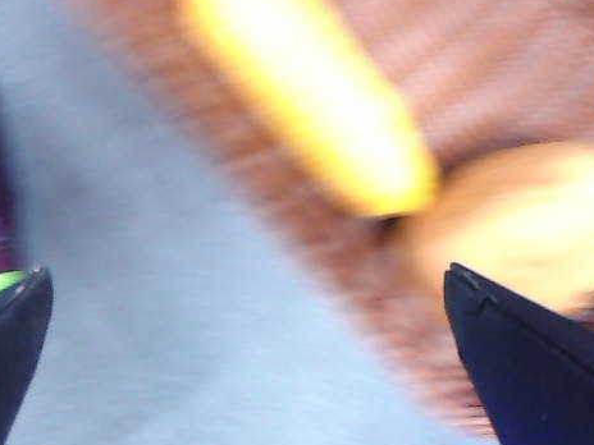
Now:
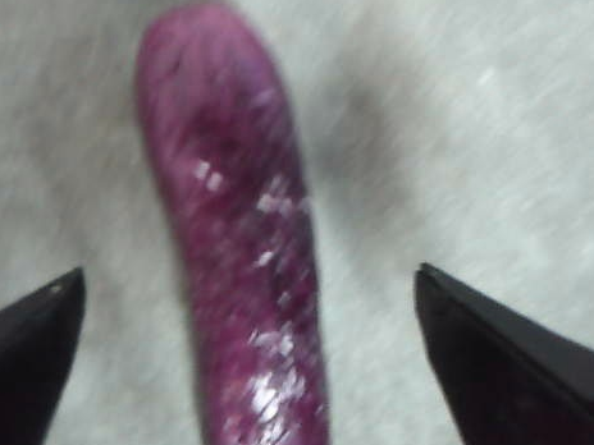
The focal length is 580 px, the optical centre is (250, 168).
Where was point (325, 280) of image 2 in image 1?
[33, 164]
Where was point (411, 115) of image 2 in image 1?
[69, 90]
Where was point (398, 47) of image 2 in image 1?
[61, 64]
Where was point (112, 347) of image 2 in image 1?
out of view
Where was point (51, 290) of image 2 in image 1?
on the gripper
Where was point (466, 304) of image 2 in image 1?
on the gripper
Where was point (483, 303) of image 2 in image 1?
on the gripper
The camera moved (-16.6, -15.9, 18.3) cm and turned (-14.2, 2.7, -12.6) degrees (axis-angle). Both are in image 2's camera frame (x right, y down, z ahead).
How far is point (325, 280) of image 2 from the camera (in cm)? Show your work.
Match in image 1: (33, 164)
Lens distortion: small
Without the rotation = (33, 164) rotated by (14.2, -2.7, 12.6) degrees = (14, -38)
Shift in y = -38 − 280 = -318 px
Pixels from centre = -38 − 168 = -206 px
Depth = (focal length × move down − pixels from centre × move ahead) ÷ shift = (580 × (-15.9) − (-206) × 18.3) ÷ (-318) = (-9222 − (-3769.8)) ÷ (-318) = -5452.2 ÷ (-318) = 17.1 cm
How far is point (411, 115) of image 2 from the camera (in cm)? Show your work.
Match in image 1: (69, 90)
Lens distortion: small
Without the rotation = (69, 90) rotated by (14.2, -2.7, 12.6) degrees = (64, -112)
Shift in x = 64 − 411 = -347 px
Pixels from centre = 64 − 250 = -186 px
Depth = (focal length × move right − pixels from centre × move ahead) ÷ shift = (580 × (-16.6) − (-186) × 18.3) ÷ (-347) = (-9628 − (-3403.8)) ÷ (-347) = -6224.2 ÷ (-347) = 17.9 cm
